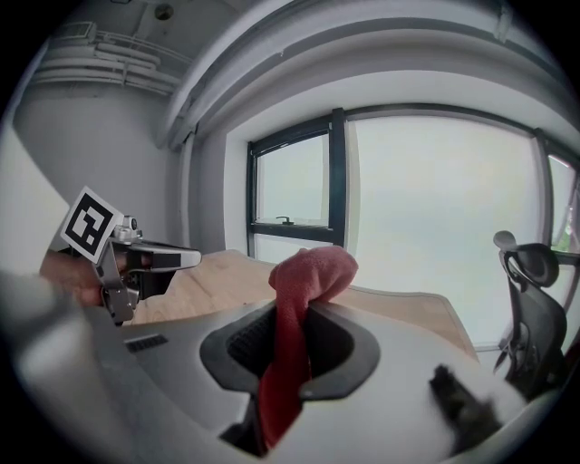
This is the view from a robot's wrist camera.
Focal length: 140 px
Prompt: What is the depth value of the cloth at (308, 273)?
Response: 3.8 in

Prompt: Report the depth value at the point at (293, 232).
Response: 43.5 in

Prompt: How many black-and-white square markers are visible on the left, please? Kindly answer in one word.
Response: One

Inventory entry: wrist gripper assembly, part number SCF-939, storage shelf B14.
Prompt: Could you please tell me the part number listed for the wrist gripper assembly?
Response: The part number is SCF-939.

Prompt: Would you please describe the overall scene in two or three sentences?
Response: A gripper holds a soft red fabric item near a wooden table in a room with pale walls. Large dark-framed windows with frosted-looking panes fill the background, and pipes run along the ceiling. A hand-held device with a square marker is on the left, and a black office chair stands on the right.

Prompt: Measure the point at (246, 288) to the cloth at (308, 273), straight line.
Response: 19.8 in

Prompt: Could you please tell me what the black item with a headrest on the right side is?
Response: It is a black office chair.

